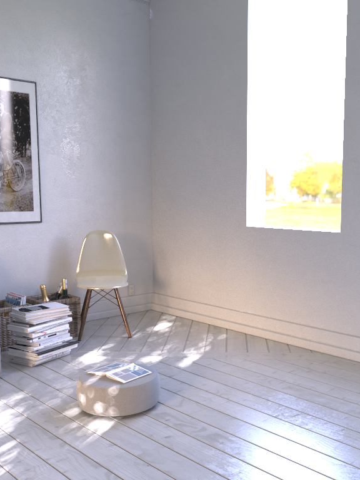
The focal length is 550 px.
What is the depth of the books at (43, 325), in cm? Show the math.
Endpoints: (7, 325), (71, 321)
Actual size ≈ 37.5 cm
Apparent size = √((71 − 7)² + (325 − 321)²) = 64 px
Depth = focal length × actual size ÷ apparent size = 550 × 37.5 ÷ 64 = 322.3 cm
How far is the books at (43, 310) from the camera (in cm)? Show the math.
Endpoints: (11, 314), (67, 305)
Actual size ≈ 33.0 cm
Apparent size = √((67 − 11)² + (314 − 305)²) = 57 px
Depth = focal length × actual size ÷ apparent size = 550 × 33.0 ÷ 57 = 318.4 cm
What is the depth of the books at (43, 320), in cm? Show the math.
Endpoints: (11, 321), (68, 317)
Actual size ≈ 33.3 cm
Apparent size = √((68 − 11)² + (321 − 317)²) = 57 px
Depth = focal length × actual size ÷ apparent size = 550 × 33.3 ÷ 57 = 321.3 cm
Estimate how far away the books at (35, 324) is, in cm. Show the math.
Endpoints: (9, 323), (70, 320)
Actual size ≈ 35.8 cm
Apparent size = √((70 − 9)² + (323 − 320)²) = 61 px
Depth = focal length × actual size ÷ apparent size = 550 × 35.8 ÷ 61 = 322.8 cm
